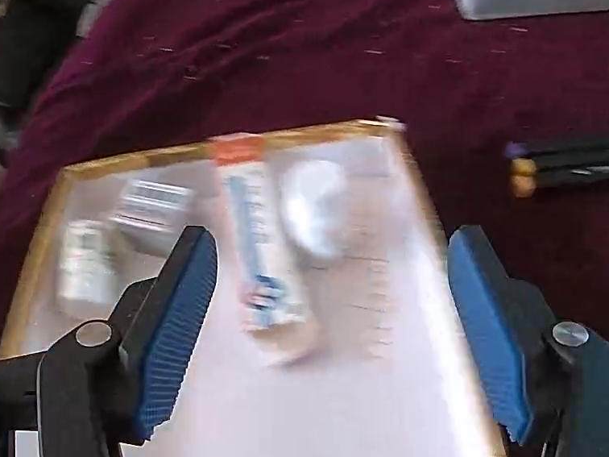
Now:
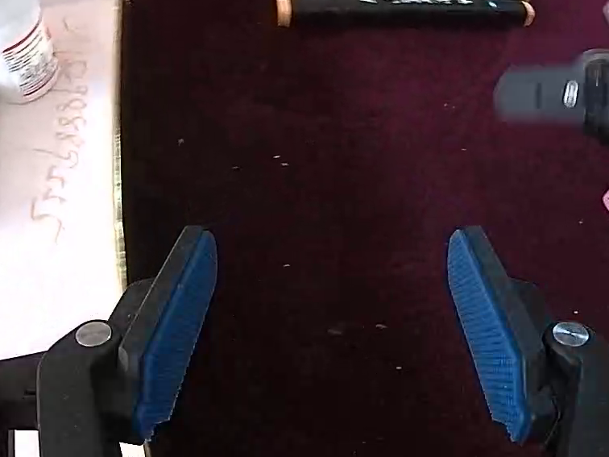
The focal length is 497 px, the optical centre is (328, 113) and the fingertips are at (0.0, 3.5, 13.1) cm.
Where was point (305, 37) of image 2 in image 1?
[541, 204]
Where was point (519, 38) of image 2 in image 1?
out of view
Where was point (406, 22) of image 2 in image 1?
out of view
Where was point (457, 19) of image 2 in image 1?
out of view
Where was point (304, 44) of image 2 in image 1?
[542, 211]
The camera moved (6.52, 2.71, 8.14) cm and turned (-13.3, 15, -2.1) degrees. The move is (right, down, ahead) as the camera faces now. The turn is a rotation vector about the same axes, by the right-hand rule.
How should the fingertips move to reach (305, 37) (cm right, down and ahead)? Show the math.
In image 1: (541, 204)
Lens distortion: too large to triangulate
Depth by eye ~ 23.9 cm
Right of the camera = (x - centre x) * depth / focal length = (305 - 328) * 23.9 / 497 = -1.1 cm
Down from the camera = (y - centre y) * depth / focal length = (37 - 113) * 23.9 / 497 = -3.7 cm
Offset = (right, down, depth) - fingertips = (-1.1, -3.7, 23.9) - (0.0, 3.5, 13.1) = (-1.1, -7.2, 10.8) cm
Between the fingers? no
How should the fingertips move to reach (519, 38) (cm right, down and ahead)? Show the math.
In image 1: out of view, so can't triangulate
Depth by eye ~ 26.2 cm
Right of the camera ~ 10.7 cm
Down from the camera ~ -4.2 cm
Offset = (right, down, depth) - fingertips = (10.7, -4.2, 26.2) - (0.0, 3.5, 13.1) = (10.7, -7.7, 13.1) cm
Between the fingers? no
